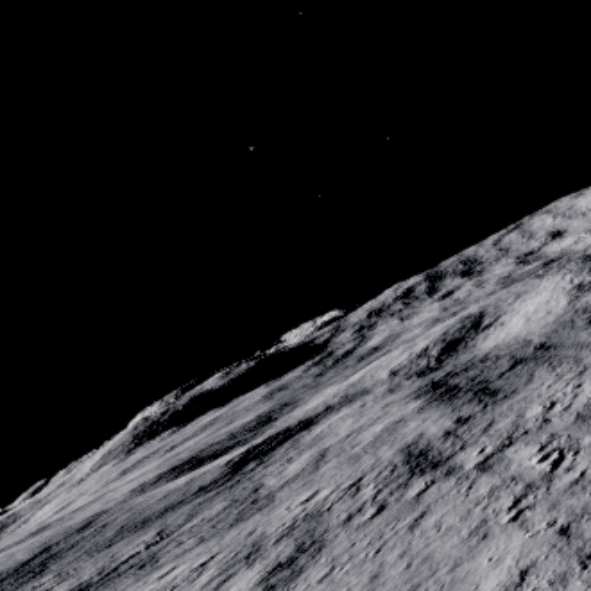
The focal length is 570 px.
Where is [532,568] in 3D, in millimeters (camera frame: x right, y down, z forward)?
(5086, 5769, 11941)

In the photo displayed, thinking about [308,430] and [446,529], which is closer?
[446,529]

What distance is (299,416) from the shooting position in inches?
2625

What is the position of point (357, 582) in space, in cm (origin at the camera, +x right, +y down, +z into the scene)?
(193, 819, 1699)

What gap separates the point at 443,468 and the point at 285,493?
1327cm

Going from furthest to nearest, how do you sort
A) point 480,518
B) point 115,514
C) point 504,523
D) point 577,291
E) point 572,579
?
point 115,514 > point 577,291 > point 480,518 > point 504,523 > point 572,579

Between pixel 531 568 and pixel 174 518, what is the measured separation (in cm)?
3623

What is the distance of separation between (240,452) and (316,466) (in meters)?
24.7

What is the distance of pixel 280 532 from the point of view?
27.3 metres

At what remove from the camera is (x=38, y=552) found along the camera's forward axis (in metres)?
57.7

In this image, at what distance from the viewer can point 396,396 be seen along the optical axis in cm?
4652

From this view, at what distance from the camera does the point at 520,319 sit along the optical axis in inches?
2070

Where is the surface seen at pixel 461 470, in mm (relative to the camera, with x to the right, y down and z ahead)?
(6553, 6746, 22006)

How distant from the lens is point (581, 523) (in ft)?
41.5

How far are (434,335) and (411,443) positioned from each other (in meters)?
43.0

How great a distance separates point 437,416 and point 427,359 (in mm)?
28396

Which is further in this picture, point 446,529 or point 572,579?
point 446,529

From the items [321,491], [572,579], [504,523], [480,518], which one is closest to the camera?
[572,579]

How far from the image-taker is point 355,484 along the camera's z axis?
93.2 ft

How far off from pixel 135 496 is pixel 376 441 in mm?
45530

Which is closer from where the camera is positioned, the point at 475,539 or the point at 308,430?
the point at 475,539

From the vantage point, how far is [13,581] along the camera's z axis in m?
50.3

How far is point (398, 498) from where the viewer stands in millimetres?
22779
